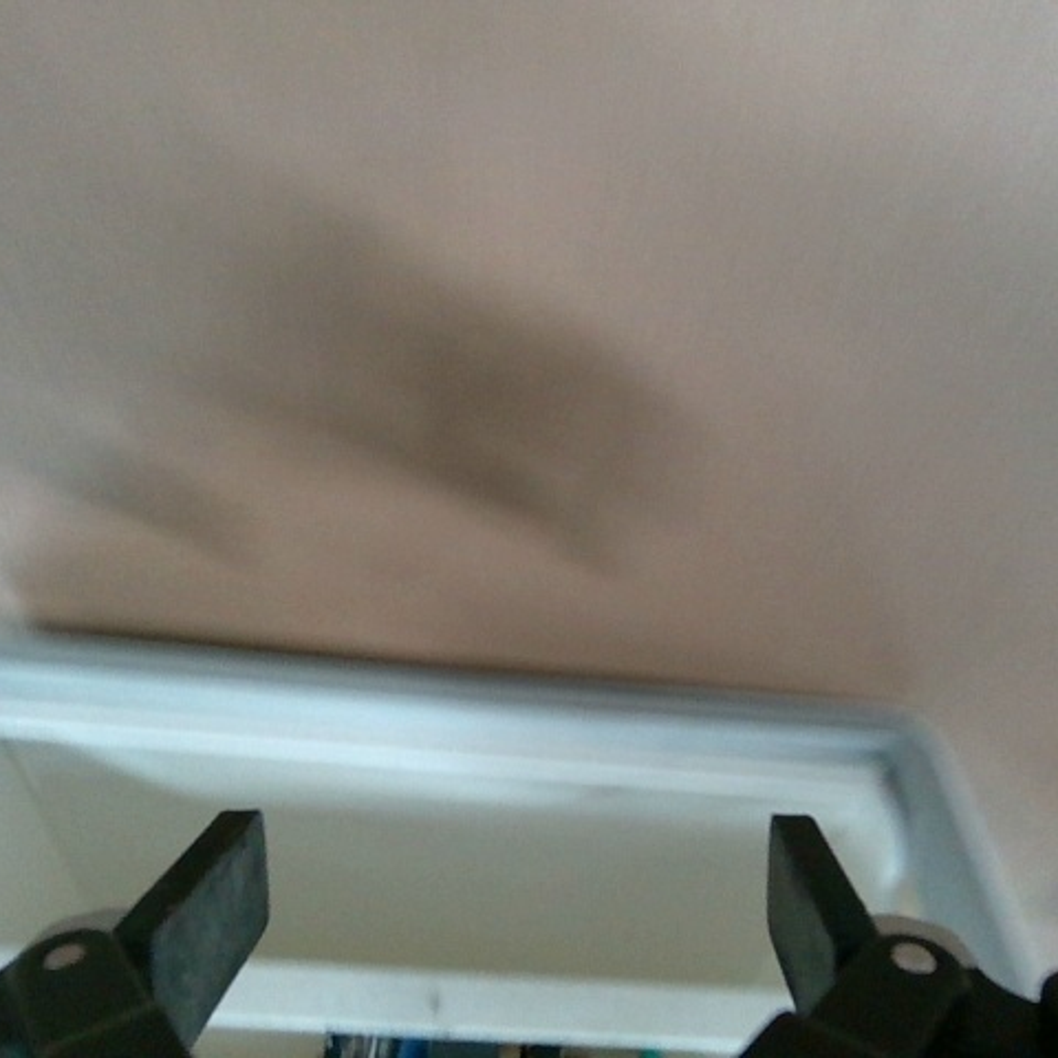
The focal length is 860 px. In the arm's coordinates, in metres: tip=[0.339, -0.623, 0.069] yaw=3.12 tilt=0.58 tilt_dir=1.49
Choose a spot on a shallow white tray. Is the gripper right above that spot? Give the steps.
Shallow white tray: at (433, 719)
Where the gripper would land: (541, 587)
Offset right in the image ≈ -0.030 m
Offset up in the image ≈ -0.036 m
Image right, in the arm's axes = (cos(yaw), sin(yaw)) = (cos(3.12), sin(3.12)) = (-1.000, 0.022)
Image up, in the arm's axes = (-sin(yaw), cos(yaw)) = (-0.022, -1.000)
Move = offset right × image right + offset up × image up = -0.030 × (-1.000, 0.022) + (-0.036) × (-0.022, -1.000) = (0.031, 0.035) m
New position = tip + move = (0.339, -0.623) + (0.031, 0.035) = (0.370, -0.588) m
Distance to move = √(0.031² + 0.035²) = 0.047 m
Lined up (within 0.02 m)? 0.047 ≥ 0.02, so no
